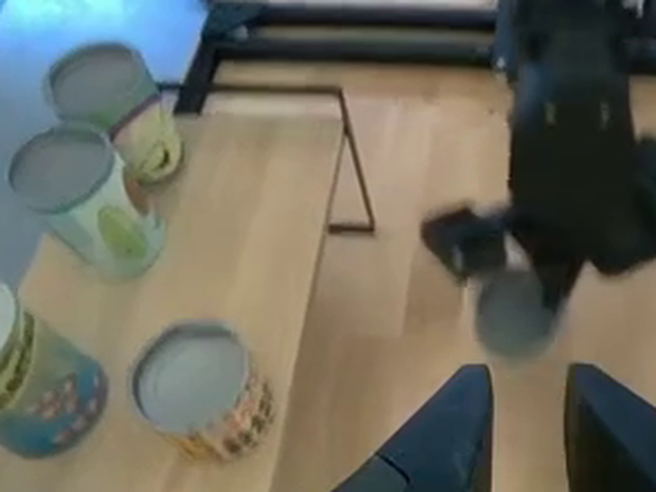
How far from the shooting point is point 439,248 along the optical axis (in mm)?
437

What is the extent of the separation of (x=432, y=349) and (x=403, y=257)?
0.10 metres

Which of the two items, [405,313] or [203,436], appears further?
[405,313]

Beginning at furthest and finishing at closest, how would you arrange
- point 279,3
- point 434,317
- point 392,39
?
point 279,3
point 392,39
point 434,317

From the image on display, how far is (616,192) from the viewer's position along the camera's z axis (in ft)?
1.08

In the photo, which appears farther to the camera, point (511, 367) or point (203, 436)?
point (511, 367)

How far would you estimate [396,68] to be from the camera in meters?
0.79

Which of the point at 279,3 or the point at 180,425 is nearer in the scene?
the point at 180,425

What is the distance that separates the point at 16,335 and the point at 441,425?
1.159ft

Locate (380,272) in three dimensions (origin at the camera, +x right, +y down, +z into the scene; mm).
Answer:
(49, 24, 652)

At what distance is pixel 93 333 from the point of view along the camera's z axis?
0.50 m

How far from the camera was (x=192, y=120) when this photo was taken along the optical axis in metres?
0.58

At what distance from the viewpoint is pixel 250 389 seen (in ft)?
1.32

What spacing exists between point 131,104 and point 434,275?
28.5cm

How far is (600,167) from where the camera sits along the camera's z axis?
12.62 inches

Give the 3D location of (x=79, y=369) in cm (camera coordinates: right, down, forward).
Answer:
(-14.0, 7.2, 44.6)

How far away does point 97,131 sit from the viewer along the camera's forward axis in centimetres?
47.3

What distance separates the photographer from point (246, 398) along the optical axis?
39.9cm

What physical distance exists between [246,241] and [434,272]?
198 millimetres

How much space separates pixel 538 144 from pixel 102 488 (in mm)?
310

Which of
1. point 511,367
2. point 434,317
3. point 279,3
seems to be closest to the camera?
point 511,367

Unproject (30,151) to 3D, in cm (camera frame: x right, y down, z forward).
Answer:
(-17.6, -5.7, 47.8)

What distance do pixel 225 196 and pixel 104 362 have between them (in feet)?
0.46
